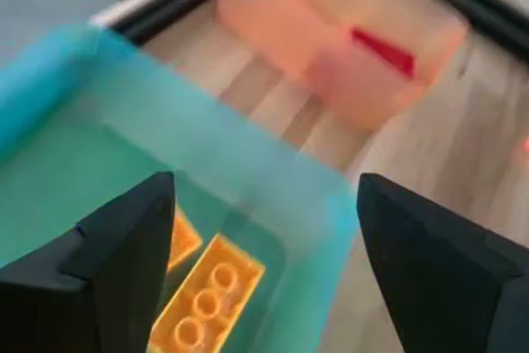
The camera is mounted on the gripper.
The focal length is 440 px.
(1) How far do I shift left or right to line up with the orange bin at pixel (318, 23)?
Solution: right 5.0 centimeters
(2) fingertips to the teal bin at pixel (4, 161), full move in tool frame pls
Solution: left 14.0 centimeters, down 5.0 centimeters, forward 12.5 centimeters
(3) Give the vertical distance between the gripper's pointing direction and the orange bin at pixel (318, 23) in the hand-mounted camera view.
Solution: up 1.4 centimeters
